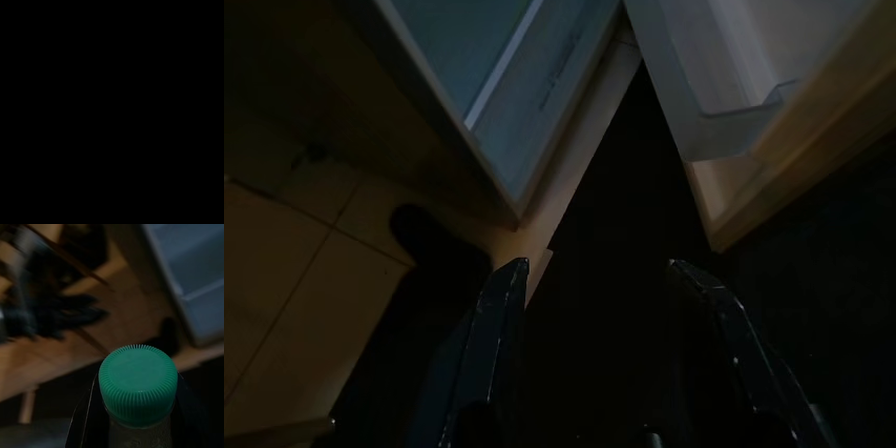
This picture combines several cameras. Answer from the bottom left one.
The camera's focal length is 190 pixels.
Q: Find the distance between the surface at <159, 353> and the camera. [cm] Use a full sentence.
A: The depth of the surface at <159, 353> is 7.6 centimeters.
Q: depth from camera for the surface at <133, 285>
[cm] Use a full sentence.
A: The camera is separated from the surface at <133, 285> by 92.1 centimeters.
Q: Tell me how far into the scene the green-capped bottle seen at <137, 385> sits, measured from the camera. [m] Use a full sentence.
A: Seen from the camera, the green-capped bottle seen at <137, 385> lies at a depth of 0.064 meters.
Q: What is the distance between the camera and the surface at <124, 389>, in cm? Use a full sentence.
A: Relative to the camera, the surface at <124, 389> sits at a depth of 6.4 centimeters.
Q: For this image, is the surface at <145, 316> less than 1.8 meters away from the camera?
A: yes
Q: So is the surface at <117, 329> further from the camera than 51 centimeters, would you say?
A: yes
